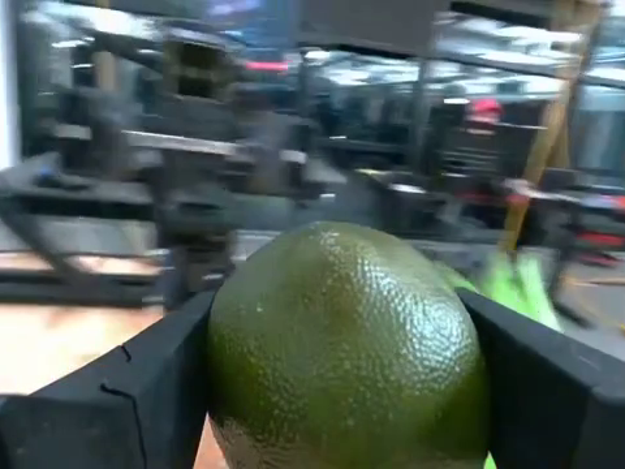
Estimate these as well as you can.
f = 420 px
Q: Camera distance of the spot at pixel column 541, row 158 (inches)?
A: 91.6 inches.
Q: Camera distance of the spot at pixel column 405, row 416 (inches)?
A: 2.9 inches.
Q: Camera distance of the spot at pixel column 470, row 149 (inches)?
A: 85.5 inches.
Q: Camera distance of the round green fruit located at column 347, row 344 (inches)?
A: 2.9 inches.
